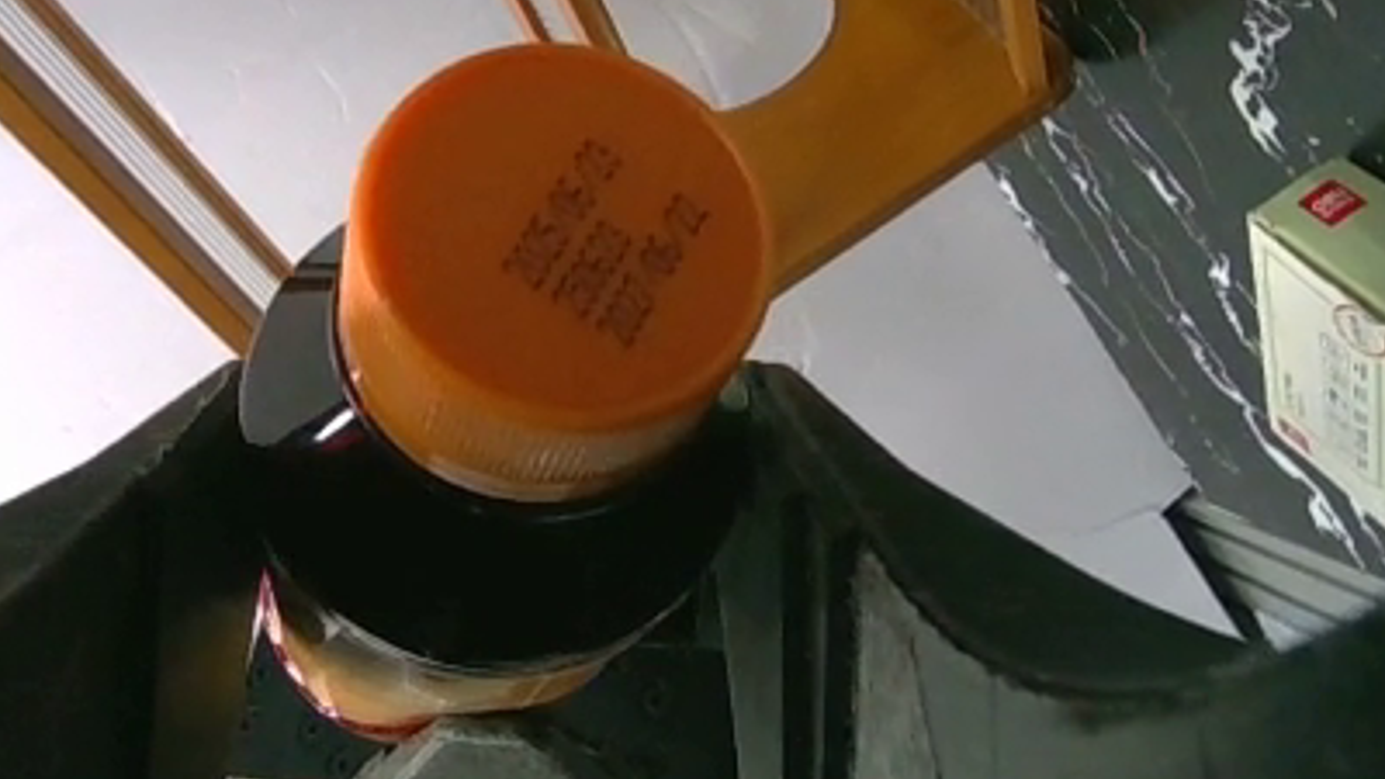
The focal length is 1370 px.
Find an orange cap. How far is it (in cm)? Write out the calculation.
Position in the image: (559, 240)
Opposite edges: (554, 46), (554, 496)
Span in pixels = 496 - 46 = 450 px
Actual span ≈ 3.5 cm
Distance = focal length × actual span / span in pixels = 1370 × 3.5 / 450 = 10.7 cm
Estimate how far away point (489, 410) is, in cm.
9.4
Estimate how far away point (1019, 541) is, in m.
0.093
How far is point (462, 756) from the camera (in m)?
0.145
